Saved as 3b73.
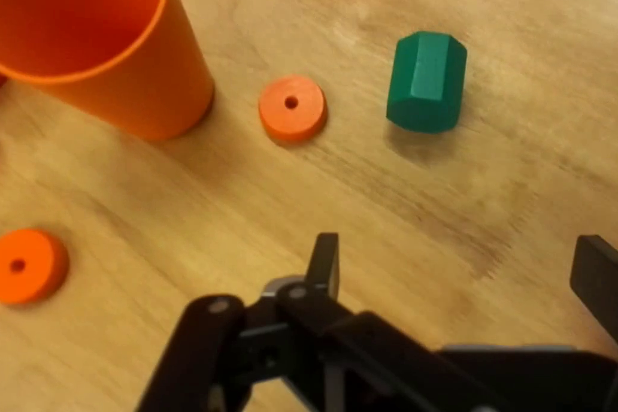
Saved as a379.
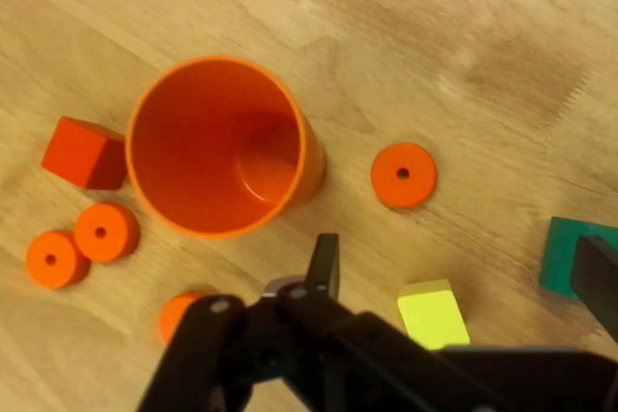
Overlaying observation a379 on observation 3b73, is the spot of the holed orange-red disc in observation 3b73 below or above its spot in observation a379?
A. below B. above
B.
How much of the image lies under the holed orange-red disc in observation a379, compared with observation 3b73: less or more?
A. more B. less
B.
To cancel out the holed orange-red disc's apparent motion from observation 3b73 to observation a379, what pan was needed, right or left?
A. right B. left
A.
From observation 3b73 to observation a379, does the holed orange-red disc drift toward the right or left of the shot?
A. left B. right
B.
